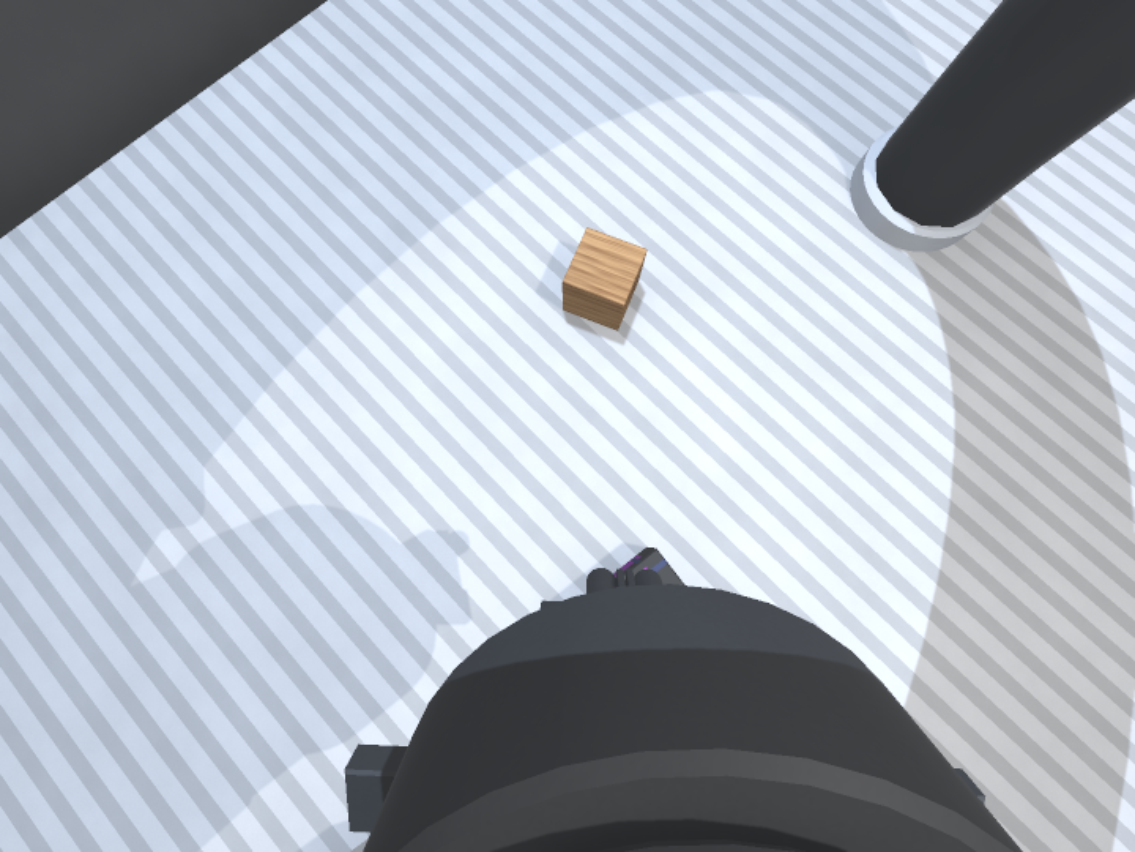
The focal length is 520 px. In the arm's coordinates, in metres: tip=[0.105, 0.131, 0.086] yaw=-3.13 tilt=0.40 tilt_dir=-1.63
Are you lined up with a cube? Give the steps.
Cube: at (602, 278)
Going straight down, the gripper lands at: (595, 560)
Error right in the image ≈ 0.000 m
Error up in the image ≈ 0.166 m
Image right, in the arm's axes = (cos(yaw), sin(yaw)) = (cos(-3.13), sin(-3.13)) = (-1.000, -0.012)
Image up, in the arm's axes = (-sin(yaw), cos(yaw)) = (0.012, -1.000)
Move = error right * image right + error up * image up = 0.000 * (-1.000, -0.012) + 0.166 * (0.012, -1.000) = (0.002, -0.166) m
New position = tip + move = (0.105, 0.131) + (0.002, -0.166) = (0.107, -0.035) m
Distance to move = sqrt(0.002^2 + (-0.166)^2) = 0.166 m
Lined up (within 0.02 m)? 0.166 >= 0.02, so no
